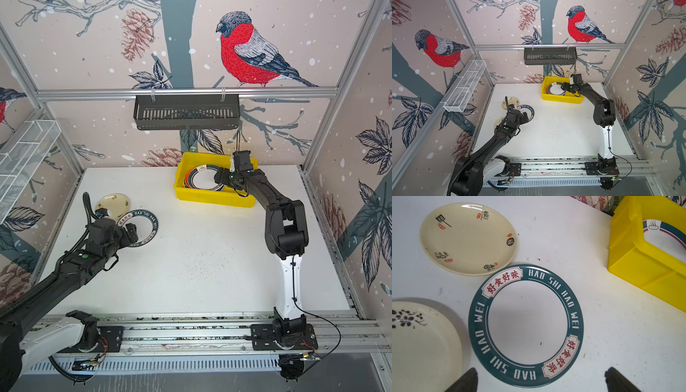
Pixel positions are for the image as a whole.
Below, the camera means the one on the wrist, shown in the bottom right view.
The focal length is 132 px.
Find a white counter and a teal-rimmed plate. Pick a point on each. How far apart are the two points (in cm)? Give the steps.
White counter: at (639, 346), depth ≈ 27.0 cm
Teal-rimmed plate: at (526, 324), depth ≈ 21.8 cm
Difference across the image ≈ 23.1 cm
Depth difference = 27.0 - 21.8 = 5.2 cm
Total distance = √(difference across the image² + depth difference²) = √(23.1² + 5.2²) = 23.7 cm
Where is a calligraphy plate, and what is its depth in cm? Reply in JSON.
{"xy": [467, 238], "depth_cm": 24.0}
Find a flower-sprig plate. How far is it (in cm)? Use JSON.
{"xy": [404, 346], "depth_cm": 16.3}
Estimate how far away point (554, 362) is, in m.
0.200
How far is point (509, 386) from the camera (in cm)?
18.1
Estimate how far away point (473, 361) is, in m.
0.179
